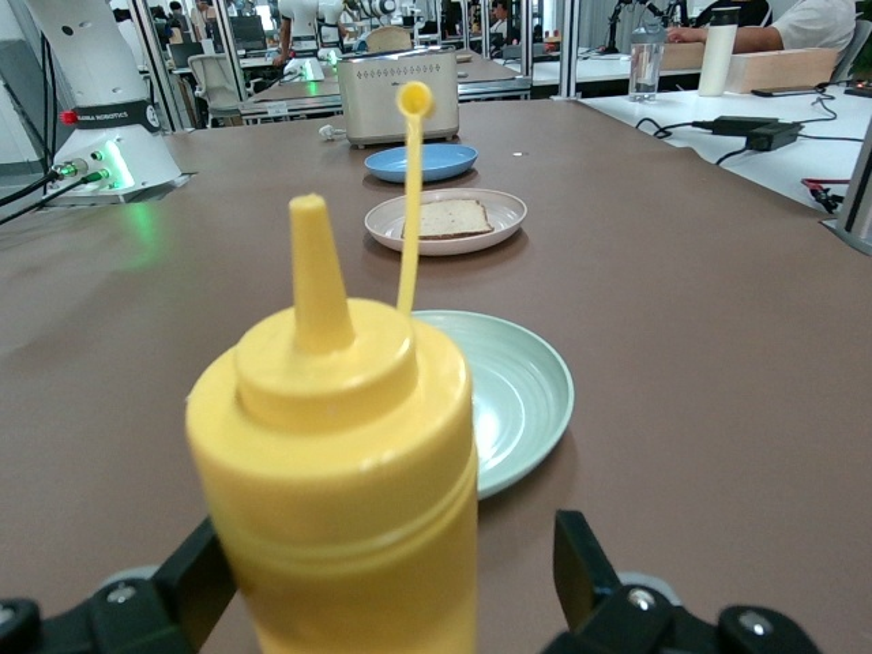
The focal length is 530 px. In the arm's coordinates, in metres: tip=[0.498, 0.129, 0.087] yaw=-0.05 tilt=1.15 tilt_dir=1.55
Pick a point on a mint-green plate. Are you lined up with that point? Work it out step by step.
Mint-green plate: at (522, 380)
Going straight down, the gripper lands at: (404, 521)
Error right in the image ≈ 0.064 m
Error up in the image ≈ 0.187 m
Image right, in the arm's axes = (cos(yaw), sin(yaw)) = (cos(-0.05), sin(-0.05)) = (0.999, -0.050)
Image up, in the arm's axes = (-sin(yaw), cos(yaw)) = (0.050, 0.999)
Move = error right × image right + error up × image up = 0.064 × (0.999, -0.050) + 0.187 × (0.050, 0.999) = (0.073, 0.184) m
Goal = tip + move = (0.498, 0.129) + (0.073, 0.184) = (0.571, 0.313) m
Length of the move = √(0.073² + 0.184²) = 0.198 m
Lined up (within 0.02 m)? 0.198 ≥ 0.02, so no
